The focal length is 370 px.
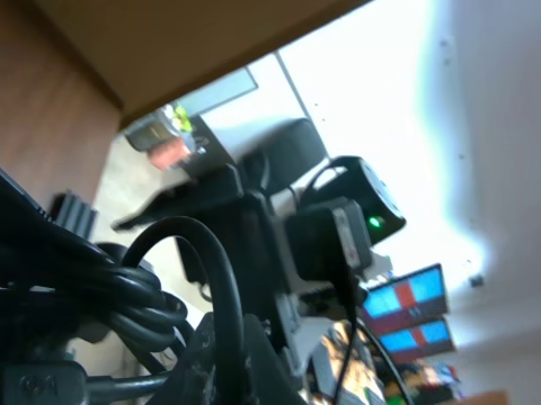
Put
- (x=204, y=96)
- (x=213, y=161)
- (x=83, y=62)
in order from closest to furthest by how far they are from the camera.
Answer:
(x=83, y=62) < (x=204, y=96) < (x=213, y=161)

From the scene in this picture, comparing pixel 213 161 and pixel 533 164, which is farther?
pixel 533 164

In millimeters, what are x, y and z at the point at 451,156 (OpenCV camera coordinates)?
(1435, -365, 3058)

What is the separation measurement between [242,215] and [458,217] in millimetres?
3728

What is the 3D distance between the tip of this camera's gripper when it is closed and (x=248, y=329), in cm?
1.5

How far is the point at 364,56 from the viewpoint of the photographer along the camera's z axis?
2449 millimetres

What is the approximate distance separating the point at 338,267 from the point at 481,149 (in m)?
3.254

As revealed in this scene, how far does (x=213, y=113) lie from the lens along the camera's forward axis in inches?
104.96

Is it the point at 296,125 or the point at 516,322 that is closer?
the point at 296,125

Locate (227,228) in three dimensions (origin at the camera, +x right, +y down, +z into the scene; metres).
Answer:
(-0.031, 0.019, 0.257)

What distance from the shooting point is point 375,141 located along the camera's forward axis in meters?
2.917

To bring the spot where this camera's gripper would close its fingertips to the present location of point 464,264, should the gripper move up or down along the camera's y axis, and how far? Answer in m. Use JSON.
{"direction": "down", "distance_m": 0.625}

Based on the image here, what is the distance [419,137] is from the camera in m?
2.914

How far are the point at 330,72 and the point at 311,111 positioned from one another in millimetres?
310

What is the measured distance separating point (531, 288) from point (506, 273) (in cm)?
48.7

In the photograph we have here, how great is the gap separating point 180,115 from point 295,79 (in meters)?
0.825

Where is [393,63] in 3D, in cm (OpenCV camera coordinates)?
(80.7, -91.9, 249.2)

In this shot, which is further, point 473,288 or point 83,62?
point 473,288

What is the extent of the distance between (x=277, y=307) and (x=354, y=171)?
4.83 inches

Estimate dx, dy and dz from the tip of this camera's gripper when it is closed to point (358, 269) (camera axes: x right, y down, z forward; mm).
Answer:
(60, 5, 120)

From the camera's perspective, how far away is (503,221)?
3.584m

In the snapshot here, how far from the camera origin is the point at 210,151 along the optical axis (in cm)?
285.1

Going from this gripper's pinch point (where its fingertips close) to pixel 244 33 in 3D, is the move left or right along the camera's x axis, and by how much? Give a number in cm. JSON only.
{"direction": "left", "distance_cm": 4.5}

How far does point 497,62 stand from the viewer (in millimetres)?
2519

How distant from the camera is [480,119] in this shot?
2.825m

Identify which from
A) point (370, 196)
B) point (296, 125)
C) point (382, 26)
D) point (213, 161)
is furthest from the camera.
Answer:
point (213, 161)

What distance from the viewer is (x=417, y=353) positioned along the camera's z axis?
7.067 feet
